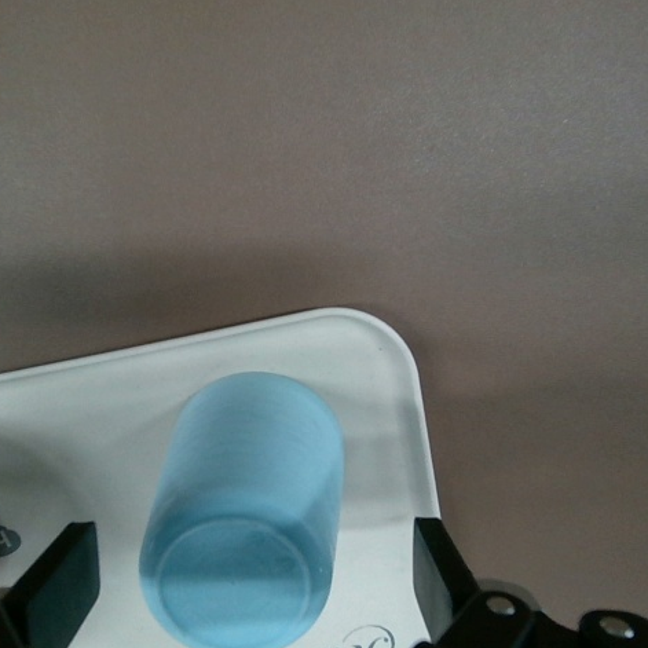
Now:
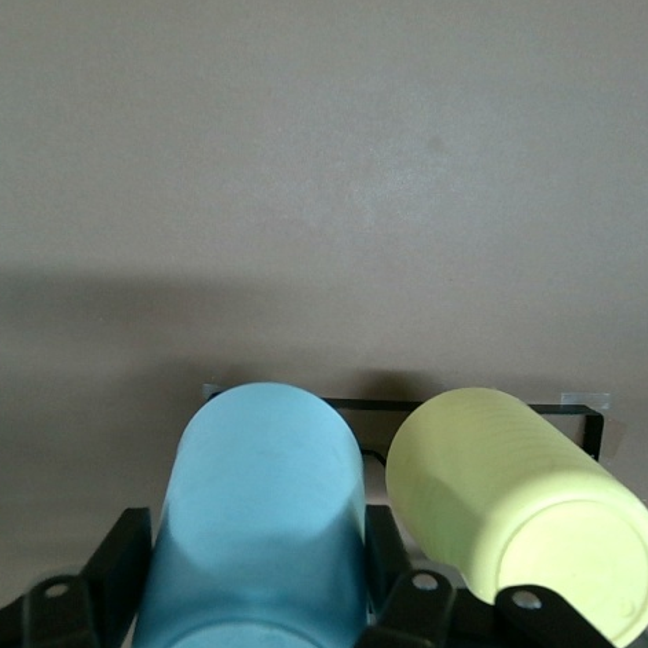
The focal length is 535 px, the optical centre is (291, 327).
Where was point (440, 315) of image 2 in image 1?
out of view
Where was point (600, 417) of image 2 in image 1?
out of view
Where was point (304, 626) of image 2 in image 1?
moved
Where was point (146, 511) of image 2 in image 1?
on the gripper
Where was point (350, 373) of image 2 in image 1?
out of view
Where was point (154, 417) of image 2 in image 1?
out of view
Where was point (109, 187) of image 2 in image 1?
out of view
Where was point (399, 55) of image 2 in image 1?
out of view
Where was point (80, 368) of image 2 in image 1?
out of view
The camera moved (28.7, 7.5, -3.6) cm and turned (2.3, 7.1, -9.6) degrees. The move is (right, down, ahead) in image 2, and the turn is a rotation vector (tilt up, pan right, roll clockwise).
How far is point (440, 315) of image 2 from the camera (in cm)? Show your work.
Same point in image 1: out of view, so can't triangulate
Depth ≈ 30.1 cm
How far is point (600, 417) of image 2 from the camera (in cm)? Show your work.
Same point in image 1: out of view, so can't triangulate
Depth ≈ 32.2 cm
